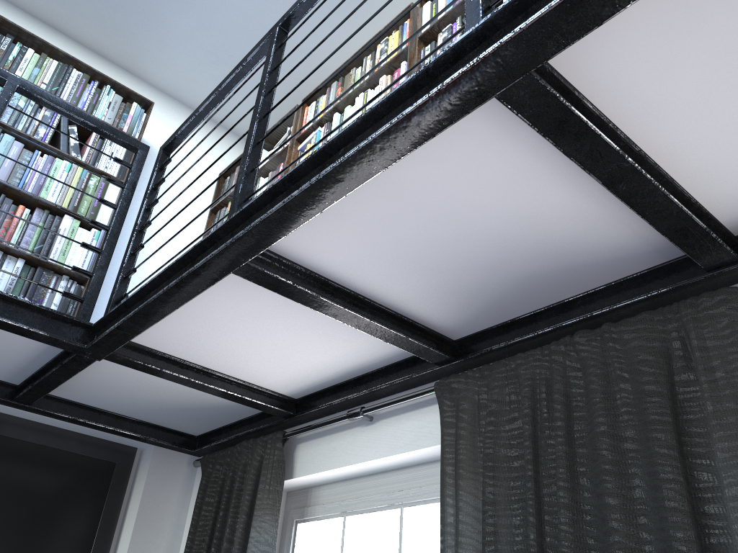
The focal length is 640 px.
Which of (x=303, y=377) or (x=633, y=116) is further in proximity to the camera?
(x=303, y=377)

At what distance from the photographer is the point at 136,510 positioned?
9.88 feet

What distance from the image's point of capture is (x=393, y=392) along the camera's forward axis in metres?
2.31

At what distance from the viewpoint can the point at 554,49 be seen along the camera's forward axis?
101 cm

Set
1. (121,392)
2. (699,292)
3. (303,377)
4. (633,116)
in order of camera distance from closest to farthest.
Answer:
(633,116)
(699,292)
(303,377)
(121,392)

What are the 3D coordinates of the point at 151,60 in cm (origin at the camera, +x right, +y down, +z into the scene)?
(-130, -114, 382)

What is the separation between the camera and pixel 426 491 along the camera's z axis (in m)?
2.18

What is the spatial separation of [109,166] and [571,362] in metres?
2.57

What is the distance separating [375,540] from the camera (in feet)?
7.56

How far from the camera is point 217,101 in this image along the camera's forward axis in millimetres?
2381

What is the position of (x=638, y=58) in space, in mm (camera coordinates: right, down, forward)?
(466, -332, 1101)

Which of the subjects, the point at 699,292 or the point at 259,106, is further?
the point at 259,106

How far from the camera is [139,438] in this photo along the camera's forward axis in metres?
3.08

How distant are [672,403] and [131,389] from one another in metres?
2.15

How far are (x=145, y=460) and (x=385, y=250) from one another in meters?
2.17

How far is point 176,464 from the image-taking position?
320 cm

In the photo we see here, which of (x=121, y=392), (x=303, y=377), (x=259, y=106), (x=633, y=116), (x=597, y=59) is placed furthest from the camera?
(x=121, y=392)

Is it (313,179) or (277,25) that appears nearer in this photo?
(313,179)

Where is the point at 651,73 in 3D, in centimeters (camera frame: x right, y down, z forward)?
(50, -31, 113)

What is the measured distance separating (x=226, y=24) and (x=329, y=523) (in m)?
2.64

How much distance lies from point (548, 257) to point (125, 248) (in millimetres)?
2544

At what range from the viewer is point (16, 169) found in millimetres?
2937

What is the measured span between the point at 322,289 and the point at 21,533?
1996 mm
